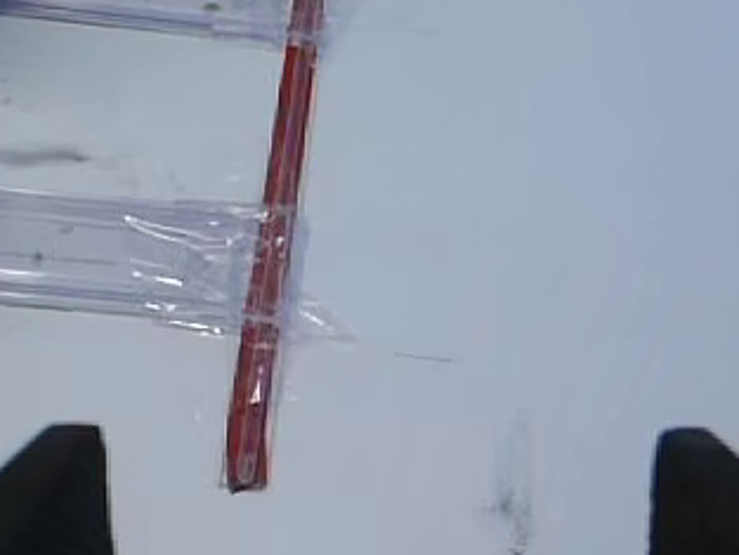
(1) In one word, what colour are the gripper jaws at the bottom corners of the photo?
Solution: Black
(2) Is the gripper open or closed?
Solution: The gripper is open, with its two jaws wide apart.
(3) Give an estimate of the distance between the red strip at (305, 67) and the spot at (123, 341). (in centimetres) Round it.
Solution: 11 cm
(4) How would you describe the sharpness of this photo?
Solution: Slightly soft and low resolution
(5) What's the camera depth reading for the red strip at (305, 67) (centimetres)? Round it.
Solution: 36 cm
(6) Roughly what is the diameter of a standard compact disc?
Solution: A standard compact disc is about 12 centimetres across.
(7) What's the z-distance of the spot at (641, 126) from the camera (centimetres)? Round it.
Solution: 36 cm
